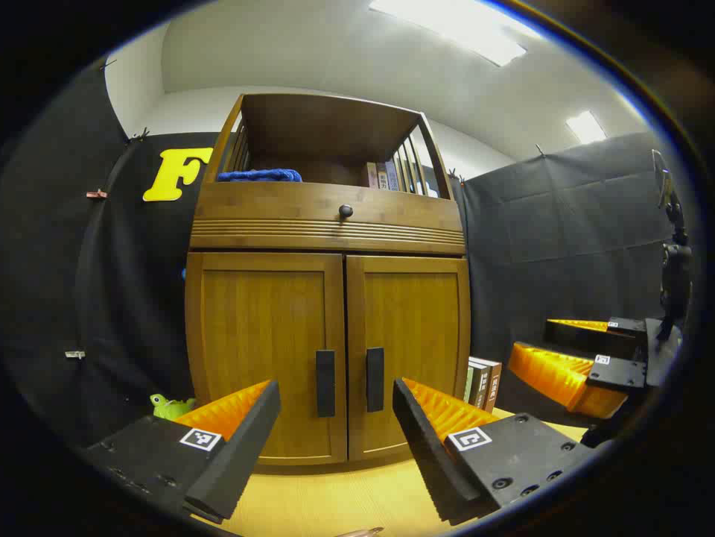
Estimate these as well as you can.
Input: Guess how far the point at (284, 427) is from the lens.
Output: 32.9 centimeters.
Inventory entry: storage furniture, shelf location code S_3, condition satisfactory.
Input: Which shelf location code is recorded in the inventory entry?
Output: S_3
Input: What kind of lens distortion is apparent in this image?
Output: Wide-angle, fisheye-like distortion
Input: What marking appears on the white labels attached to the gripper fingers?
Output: The labels bear black-and-white square patterns resembling fiducial markers.
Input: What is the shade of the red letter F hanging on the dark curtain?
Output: The letter F is yellow, not red.
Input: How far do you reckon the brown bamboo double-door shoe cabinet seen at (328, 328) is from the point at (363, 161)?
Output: My estimate is 82.1 centimeters.
